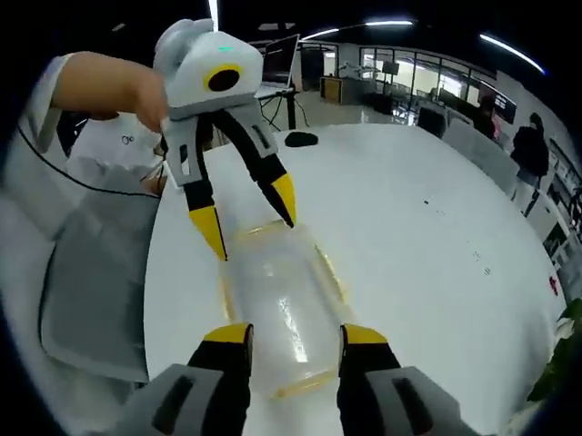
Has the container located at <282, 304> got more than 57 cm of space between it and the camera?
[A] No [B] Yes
A
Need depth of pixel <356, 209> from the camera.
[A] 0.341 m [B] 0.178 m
A
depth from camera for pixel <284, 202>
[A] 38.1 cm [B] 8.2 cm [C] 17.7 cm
C
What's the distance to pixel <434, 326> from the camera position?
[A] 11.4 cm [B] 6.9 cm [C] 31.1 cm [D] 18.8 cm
D
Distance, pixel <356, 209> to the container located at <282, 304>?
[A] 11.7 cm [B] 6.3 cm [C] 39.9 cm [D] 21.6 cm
D
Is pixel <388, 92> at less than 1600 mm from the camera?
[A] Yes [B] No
B
